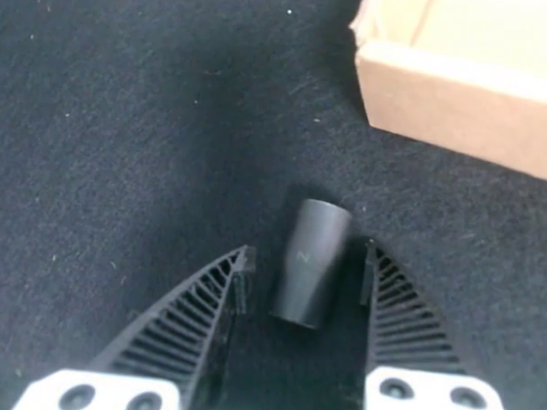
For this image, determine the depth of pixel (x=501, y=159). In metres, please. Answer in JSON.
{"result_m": 0.138}
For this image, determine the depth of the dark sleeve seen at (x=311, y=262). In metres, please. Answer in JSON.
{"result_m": 0.139}
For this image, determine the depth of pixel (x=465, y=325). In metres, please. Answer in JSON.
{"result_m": 0.133}
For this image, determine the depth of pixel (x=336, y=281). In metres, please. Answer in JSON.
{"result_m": 0.142}
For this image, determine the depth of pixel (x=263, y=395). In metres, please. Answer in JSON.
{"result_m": 0.145}
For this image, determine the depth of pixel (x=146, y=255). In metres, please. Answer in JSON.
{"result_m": 0.172}
